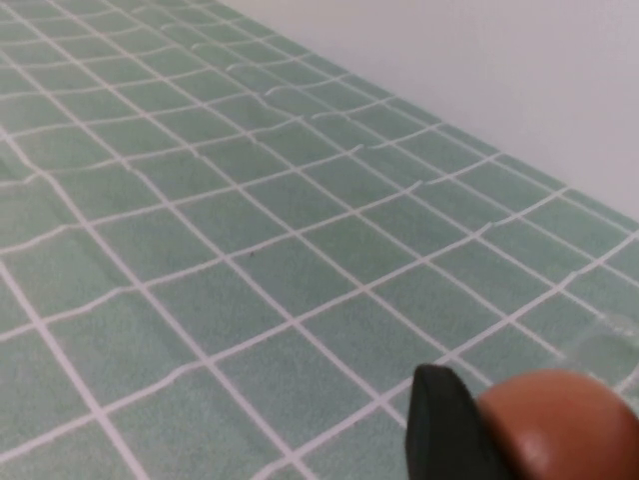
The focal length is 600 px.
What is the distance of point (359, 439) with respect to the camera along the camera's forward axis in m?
0.19

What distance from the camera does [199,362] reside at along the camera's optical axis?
0.21 m

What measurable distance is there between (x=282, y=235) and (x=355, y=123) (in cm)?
14.0

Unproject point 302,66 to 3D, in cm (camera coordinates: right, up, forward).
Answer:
(-1.2, 13.9, 45.2)

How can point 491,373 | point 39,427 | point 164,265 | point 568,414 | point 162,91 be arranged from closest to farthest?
point 568,414 < point 39,427 < point 491,373 < point 164,265 < point 162,91

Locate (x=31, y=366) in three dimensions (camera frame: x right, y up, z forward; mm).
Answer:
(-93, -37, 198)

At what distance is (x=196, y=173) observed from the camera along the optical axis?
1.017 ft

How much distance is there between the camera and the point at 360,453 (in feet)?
0.62

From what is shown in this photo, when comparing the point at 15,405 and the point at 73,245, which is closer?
the point at 15,405

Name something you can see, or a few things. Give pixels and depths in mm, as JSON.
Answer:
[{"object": "egg", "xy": [559, 425], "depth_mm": 98}]

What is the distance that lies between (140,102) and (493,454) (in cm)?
33.1

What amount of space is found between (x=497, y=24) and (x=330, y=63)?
14.3cm

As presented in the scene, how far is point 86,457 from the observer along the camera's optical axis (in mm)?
175

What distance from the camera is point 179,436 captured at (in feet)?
0.61

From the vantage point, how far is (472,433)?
90mm

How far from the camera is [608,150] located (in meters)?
0.34

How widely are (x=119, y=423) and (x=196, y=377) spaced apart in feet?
0.09

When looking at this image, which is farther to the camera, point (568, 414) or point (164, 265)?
point (164, 265)
